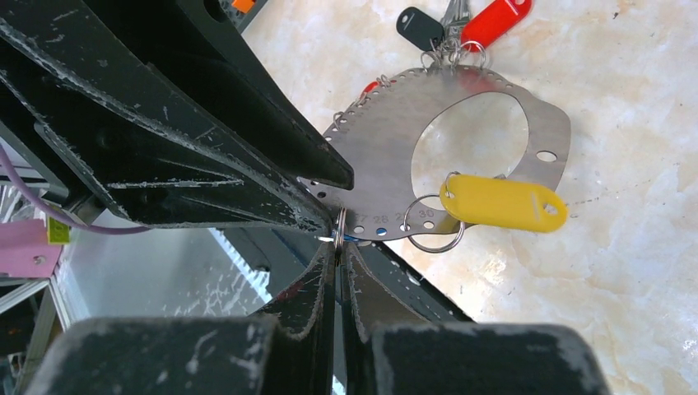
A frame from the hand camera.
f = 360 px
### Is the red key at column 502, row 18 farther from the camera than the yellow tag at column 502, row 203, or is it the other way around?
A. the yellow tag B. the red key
B

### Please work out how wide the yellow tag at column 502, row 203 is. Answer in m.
0.018 meters

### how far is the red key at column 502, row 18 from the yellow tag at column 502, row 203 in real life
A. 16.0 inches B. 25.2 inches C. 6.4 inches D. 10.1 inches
C

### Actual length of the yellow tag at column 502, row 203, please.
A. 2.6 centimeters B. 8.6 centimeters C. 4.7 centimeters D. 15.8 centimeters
C

